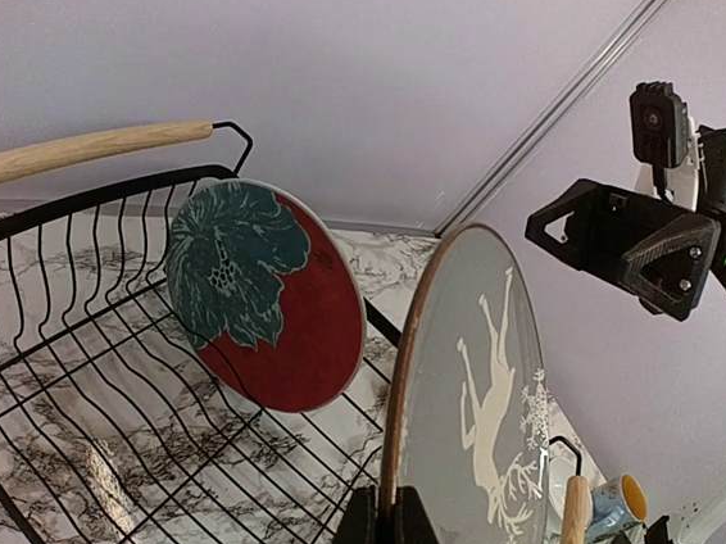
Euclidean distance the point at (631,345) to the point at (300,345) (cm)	66.1
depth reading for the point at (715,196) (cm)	25.4
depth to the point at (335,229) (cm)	73.5
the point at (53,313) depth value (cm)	34.6
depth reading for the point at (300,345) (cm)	36.0
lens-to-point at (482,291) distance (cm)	17.9
